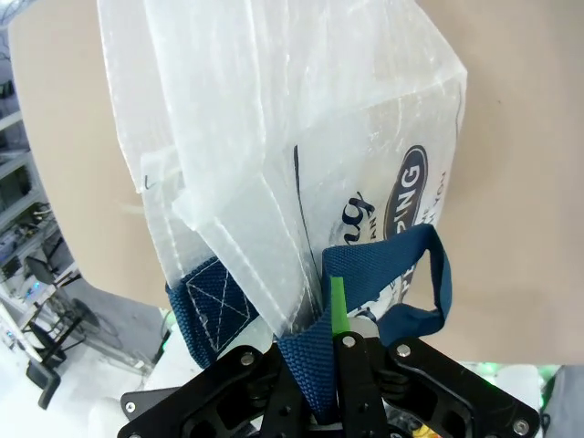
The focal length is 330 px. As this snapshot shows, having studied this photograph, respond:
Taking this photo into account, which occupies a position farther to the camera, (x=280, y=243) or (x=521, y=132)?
(x=521, y=132)

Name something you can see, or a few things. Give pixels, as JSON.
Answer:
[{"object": "dark oval logo", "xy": [411, 187]}]

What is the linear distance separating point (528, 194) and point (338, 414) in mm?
327

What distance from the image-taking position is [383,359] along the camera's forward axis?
0.098 metres

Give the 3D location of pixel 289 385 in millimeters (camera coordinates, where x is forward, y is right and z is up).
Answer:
(86, 1, -44)

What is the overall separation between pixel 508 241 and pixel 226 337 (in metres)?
0.336

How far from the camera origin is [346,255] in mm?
130

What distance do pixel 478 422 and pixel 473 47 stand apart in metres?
0.307

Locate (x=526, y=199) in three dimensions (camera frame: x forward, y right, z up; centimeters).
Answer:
(28.9, 25.3, 3.2)

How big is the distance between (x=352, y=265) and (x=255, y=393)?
0.065 metres

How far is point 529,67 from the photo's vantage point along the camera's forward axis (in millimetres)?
228

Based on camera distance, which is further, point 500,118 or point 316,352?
point 500,118

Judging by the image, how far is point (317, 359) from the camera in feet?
0.298

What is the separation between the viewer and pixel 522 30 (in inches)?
8.42

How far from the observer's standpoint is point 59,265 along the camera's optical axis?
221.0 cm

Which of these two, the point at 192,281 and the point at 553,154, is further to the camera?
the point at 553,154

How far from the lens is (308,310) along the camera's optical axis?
11.0 cm

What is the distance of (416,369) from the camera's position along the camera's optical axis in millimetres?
89
